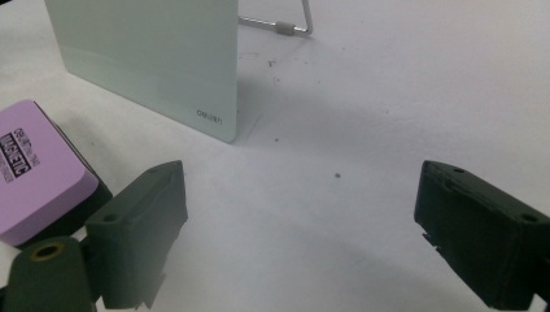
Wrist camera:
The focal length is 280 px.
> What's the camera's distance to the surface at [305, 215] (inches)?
Around 5.8 in
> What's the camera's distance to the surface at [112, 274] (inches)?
Around 2.5 in
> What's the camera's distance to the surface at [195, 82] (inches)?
Around 7.0 in
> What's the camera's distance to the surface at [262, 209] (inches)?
Around 6.0 in
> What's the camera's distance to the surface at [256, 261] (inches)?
Around 5.3 in
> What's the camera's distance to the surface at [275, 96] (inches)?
Around 8.3 in
